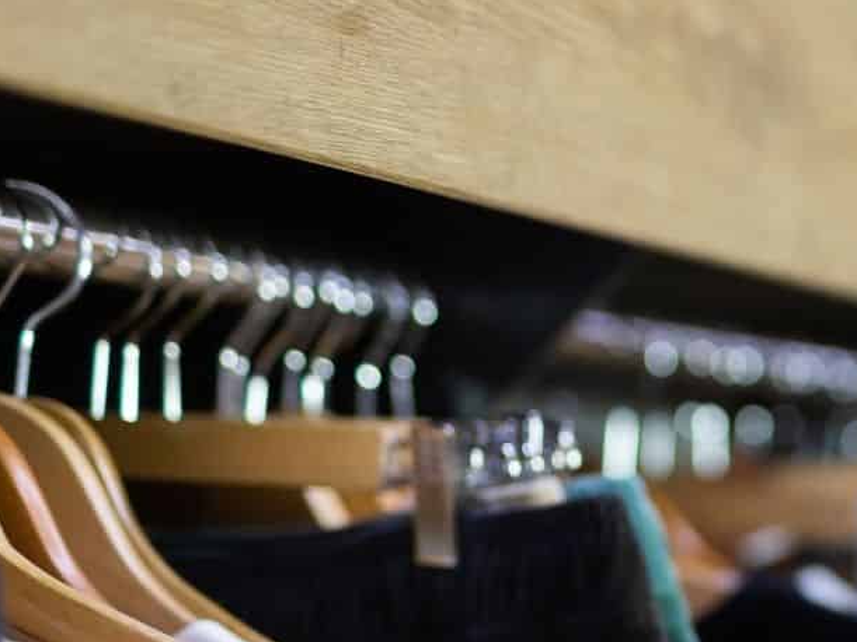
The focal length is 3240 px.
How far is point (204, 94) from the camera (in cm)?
133.3
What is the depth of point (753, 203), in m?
1.745
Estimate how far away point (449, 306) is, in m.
1.847
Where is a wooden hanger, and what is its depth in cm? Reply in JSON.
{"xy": [147, 550], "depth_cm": 152.9}
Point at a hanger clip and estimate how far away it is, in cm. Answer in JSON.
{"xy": [435, 495], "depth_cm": 155.8}
